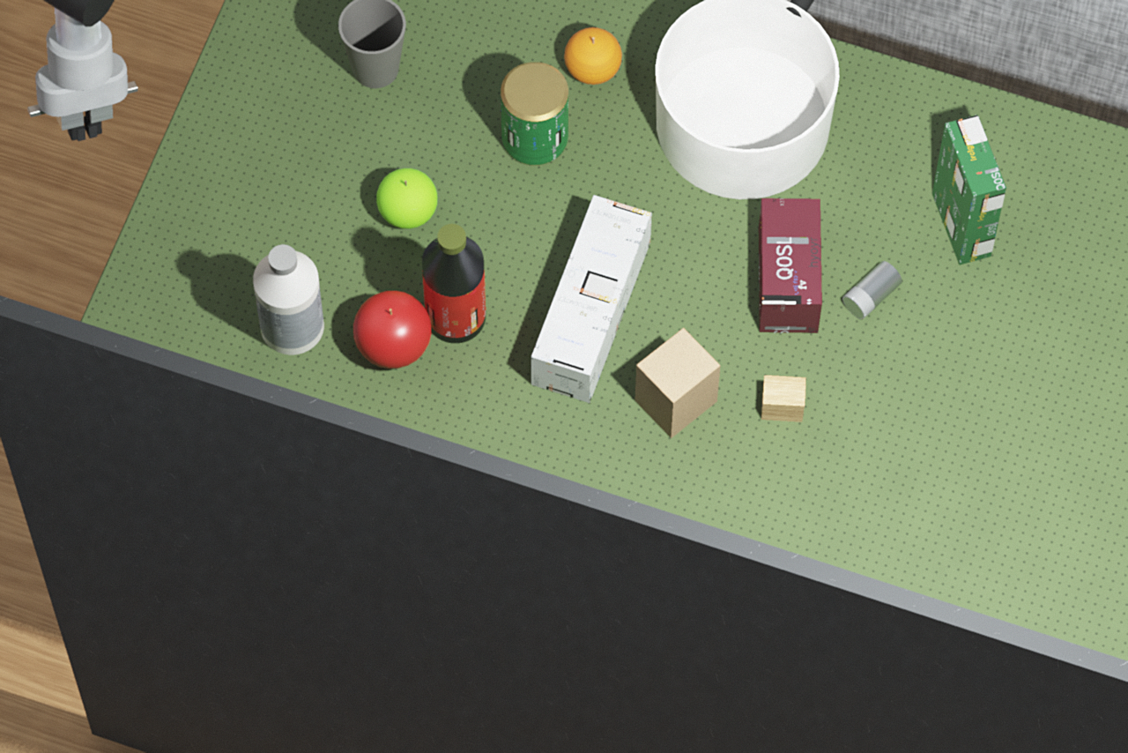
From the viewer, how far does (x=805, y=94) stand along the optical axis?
4.450 metres

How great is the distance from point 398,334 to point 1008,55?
102.1cm

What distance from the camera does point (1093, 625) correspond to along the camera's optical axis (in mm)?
4185

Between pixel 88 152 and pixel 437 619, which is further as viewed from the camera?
pixel 88 152

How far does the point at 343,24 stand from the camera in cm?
438.9

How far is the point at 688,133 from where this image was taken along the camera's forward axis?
4305mm

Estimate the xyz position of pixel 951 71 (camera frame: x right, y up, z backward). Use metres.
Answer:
(0.484, 0.381, -4.959)

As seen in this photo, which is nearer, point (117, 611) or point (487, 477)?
point (487, 477)

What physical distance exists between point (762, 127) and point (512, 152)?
0.926 ft

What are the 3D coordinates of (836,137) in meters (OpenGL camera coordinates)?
(0.305, 0.267, -4.431)

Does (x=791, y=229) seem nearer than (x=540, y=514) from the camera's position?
No

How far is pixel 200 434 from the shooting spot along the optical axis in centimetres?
400.2

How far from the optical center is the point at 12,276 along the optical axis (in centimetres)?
531.7

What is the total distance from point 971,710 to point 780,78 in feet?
2.814

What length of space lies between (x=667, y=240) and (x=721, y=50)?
246mm

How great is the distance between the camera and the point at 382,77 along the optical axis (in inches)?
174.36

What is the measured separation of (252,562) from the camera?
4.280 metres

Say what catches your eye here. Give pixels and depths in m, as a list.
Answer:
- can [534, 113]: 4.318 m
- box [790, 265]: 4.282 m
